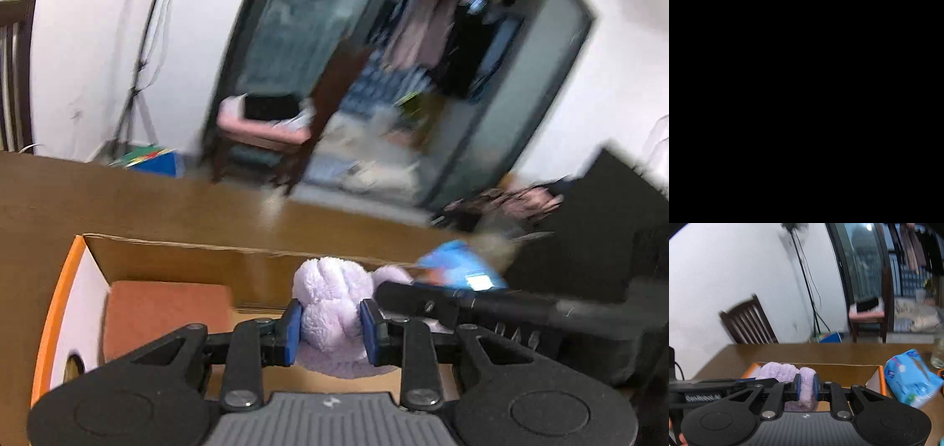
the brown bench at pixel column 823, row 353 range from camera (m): 0.4
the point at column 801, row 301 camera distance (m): 1.7
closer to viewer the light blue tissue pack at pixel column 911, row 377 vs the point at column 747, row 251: light blue tissue pack at pixel column 911, row 377
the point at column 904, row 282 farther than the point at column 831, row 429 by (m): 2.1
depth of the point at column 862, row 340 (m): 1.6
